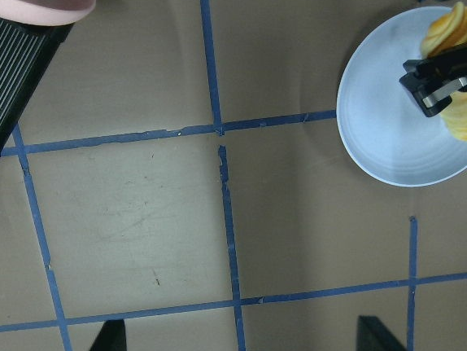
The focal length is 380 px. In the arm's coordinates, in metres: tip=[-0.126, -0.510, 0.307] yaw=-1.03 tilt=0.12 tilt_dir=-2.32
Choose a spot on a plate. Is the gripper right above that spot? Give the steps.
Plate: pixel (386, 116)
Spot straight below the gripper: (211, 181)
Error right in the picture ≈ 0.209 m
Error up in the picture ≈ 0.074 m
Picture right, in the arm's axes = (cos(yaw), sin(yaw)) = (cos(-1.03), sin(-1.03)) = (0.515, -0.857)
Picture up, in the arm's axes = (-sin(yaw), cos(yaw)) = (0.857, 0.515)
Move = error right * picture right + error up * picture up = 0.209 * (0.515, -0.857) + 0.074 * (0.857, 0.515) = (0.171, -0.141) m
Target = tip + move = (-0.126, -0.510) + (0.171, -0.141) = (0.045, -0.651) m
Distance to move = sqrt(0.171^2 + (-0.141)^2) = 0.222 m
Lined up (within 0.02 m)? 0.222 >= 0.02, so no
